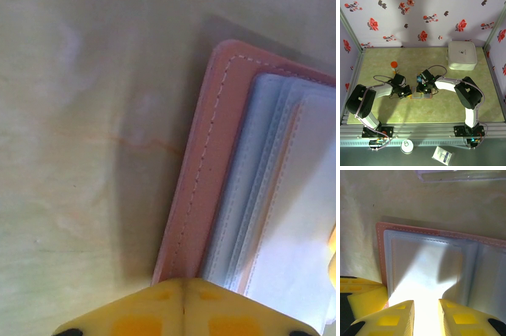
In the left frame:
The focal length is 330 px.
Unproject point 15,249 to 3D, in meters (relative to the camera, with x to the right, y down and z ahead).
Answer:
(-0.031, 0.017, 0.069)

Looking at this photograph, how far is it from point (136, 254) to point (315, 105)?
0.06 m

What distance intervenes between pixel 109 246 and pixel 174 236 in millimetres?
16

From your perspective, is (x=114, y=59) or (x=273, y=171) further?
(x=273, y=171)

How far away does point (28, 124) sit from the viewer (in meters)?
0.06

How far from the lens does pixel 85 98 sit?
66mm

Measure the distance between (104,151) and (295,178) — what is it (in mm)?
55

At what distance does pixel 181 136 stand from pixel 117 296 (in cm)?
4.6

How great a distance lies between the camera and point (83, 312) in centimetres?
8.4

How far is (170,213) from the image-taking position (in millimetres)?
85

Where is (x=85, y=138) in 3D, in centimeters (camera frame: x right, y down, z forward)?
(-1.7, -0.6, 6.9)

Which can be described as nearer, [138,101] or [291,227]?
[138,101]

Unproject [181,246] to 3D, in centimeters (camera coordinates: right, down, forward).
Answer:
(0.4, 2.0, 8.7)

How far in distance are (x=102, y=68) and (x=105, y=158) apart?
0.74 inches

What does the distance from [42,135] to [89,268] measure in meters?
0.04

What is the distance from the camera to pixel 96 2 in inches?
2.41

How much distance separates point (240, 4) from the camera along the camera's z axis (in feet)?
0.26

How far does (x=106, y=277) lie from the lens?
0.08m

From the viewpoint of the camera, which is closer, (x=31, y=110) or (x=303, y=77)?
(x=31, y=110)

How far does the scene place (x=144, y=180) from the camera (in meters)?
0.08

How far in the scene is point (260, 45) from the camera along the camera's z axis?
0.09m
